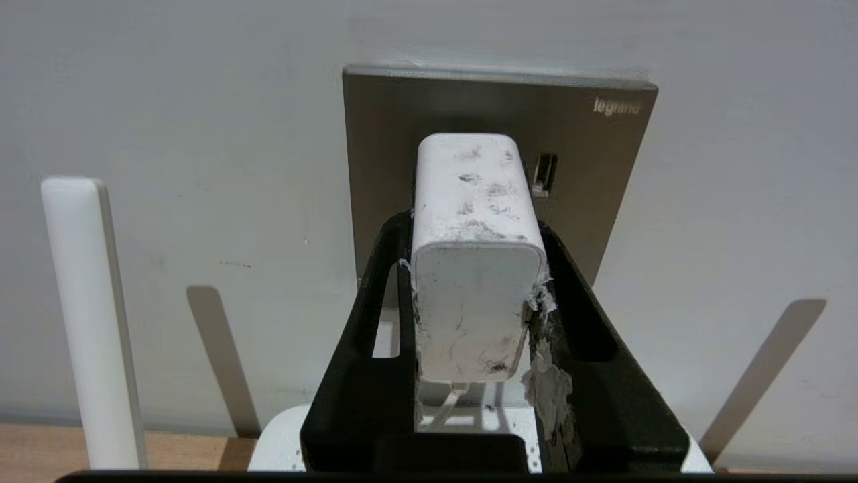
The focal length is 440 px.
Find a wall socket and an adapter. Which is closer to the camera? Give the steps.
Wall socket: pixel (589, 174), depth ≈ 13.8 cm
Adapter: pixel (473, 268), depth ≈ 9.8 cm
Comparison: 9.8 < 13.8
Closer to the camera: adapter
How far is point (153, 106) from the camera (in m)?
0.135
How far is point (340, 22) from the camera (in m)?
0.123
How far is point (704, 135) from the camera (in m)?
0.139
